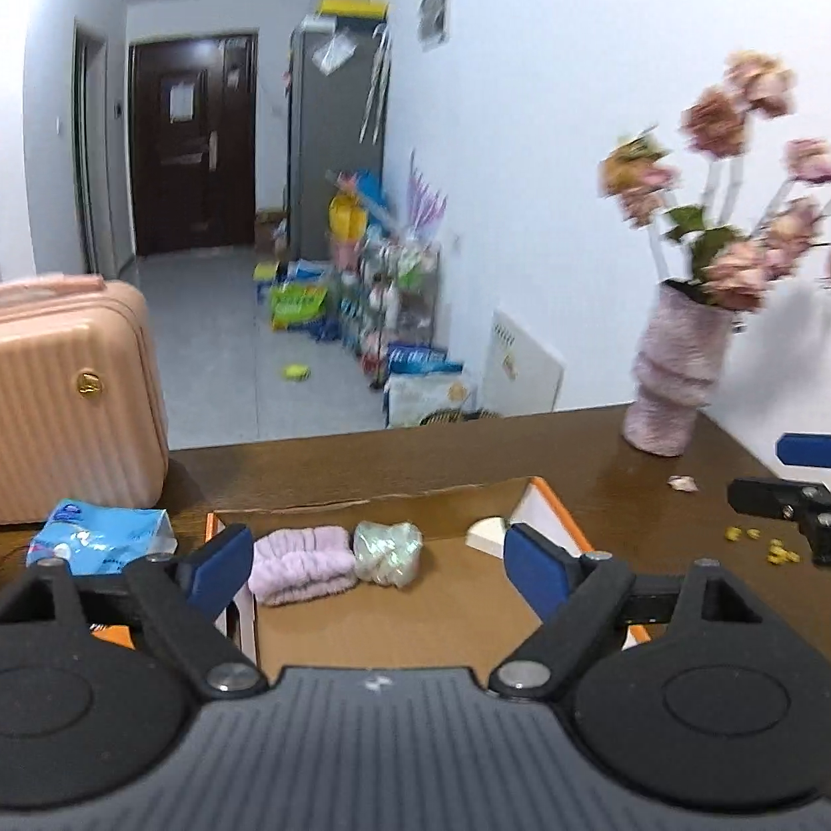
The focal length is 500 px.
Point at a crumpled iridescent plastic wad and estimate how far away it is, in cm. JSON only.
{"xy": [388, 552], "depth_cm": 43.0}
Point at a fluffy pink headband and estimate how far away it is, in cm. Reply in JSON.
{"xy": [302, 561], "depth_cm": 42.6}
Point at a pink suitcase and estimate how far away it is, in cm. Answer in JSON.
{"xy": [28, 398], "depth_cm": 38.6}
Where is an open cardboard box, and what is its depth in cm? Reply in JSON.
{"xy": [382, 618], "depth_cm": 42.1}
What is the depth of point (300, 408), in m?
2.137
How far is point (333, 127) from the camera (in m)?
2.553
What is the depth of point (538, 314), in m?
1.380
